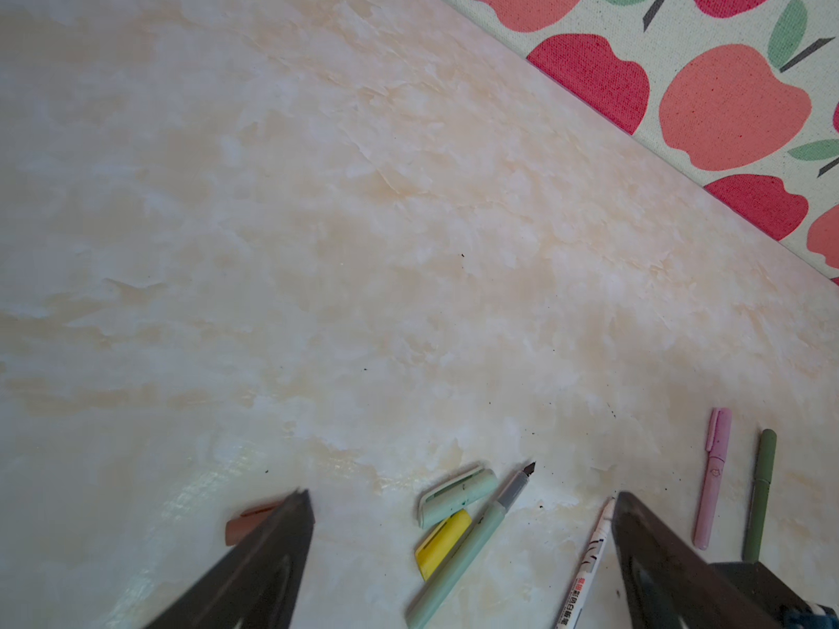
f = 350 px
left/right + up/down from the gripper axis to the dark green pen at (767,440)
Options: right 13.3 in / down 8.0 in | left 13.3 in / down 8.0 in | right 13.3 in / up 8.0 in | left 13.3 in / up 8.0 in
right 13.3 in / down 8.0 in
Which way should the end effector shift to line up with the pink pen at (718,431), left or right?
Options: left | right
right
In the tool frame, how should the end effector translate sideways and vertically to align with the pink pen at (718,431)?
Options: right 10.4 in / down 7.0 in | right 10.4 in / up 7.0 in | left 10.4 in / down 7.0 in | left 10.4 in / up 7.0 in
right 10.4 in / down 7.0 in
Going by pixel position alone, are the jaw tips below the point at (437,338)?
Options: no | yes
yes
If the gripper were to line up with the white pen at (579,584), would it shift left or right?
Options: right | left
right
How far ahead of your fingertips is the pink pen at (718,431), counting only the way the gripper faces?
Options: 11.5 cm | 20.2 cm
20.2 cm
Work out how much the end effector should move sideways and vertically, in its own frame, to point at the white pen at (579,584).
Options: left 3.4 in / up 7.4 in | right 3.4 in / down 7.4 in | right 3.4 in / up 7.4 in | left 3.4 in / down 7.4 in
right 3.4 in / down 7.4 in
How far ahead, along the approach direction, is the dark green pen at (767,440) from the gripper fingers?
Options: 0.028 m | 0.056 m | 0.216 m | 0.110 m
0.216 m
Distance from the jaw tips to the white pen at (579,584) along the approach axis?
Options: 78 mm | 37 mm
78 mm
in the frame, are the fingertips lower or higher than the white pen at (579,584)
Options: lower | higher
higher
